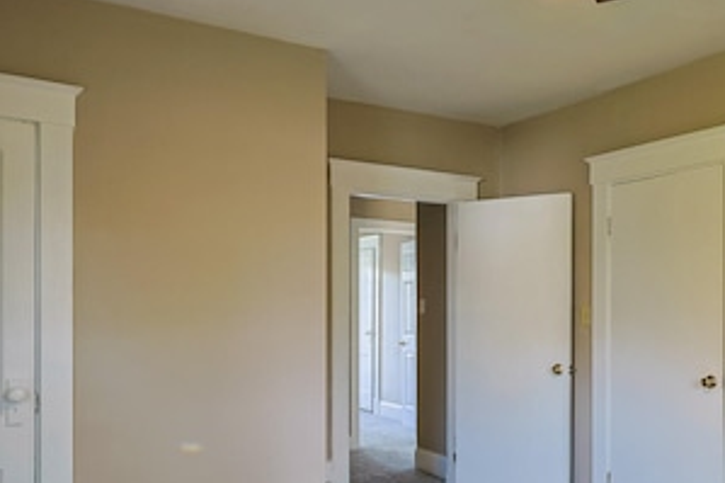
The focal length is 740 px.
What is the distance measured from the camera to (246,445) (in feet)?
10.8

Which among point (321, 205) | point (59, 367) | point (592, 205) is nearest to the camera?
point (59, 367)

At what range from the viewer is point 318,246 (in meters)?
3.51

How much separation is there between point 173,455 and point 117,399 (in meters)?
0.33

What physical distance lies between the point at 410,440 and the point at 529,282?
3.08 m

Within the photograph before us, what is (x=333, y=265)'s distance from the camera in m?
4.47

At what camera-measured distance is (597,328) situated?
4085 millimetres

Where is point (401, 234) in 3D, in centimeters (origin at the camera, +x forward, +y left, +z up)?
(834, -47, 6)

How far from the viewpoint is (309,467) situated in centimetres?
341

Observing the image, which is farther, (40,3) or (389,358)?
(389,358)

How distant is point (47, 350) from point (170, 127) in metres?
1.02

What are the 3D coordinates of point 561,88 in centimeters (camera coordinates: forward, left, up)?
(413, -113, 85)

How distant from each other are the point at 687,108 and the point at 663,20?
687 mm

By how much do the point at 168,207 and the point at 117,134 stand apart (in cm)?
34

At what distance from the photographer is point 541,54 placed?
11.8 ft

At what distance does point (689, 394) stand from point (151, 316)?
8.43 feet

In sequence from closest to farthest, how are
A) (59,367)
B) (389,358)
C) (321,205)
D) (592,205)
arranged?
(59,367) < (321,205) < (592,205) < (389,358)

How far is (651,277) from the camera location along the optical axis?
3776 millimetres

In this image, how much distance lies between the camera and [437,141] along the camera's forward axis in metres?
4.80

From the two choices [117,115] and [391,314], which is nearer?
[117,115]

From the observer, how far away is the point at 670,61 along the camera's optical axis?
3.63 m

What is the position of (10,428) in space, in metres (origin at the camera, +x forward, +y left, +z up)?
(2.90, 1.29, -0.71)

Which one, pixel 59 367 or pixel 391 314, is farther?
pixel 391 314
